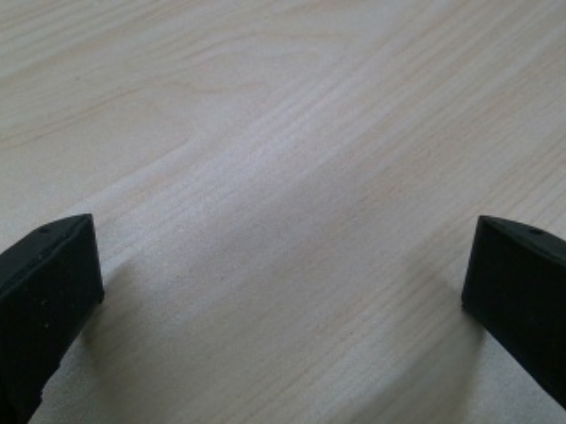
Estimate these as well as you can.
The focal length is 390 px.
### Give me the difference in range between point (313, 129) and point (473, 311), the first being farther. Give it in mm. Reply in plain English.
Point (313, 129) is 25 mm farther back.

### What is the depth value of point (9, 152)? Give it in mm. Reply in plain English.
Estimated at 110 mm.

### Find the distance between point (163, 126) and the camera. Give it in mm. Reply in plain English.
It's roughly 119 mm from the lens.

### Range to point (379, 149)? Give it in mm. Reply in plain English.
Approximately 121 mm.

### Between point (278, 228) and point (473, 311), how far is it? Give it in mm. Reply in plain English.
That's roughly 52 mm.

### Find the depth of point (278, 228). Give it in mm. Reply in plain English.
Approximately 106 mm.

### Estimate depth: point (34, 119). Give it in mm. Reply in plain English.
It's about 116 mm away.

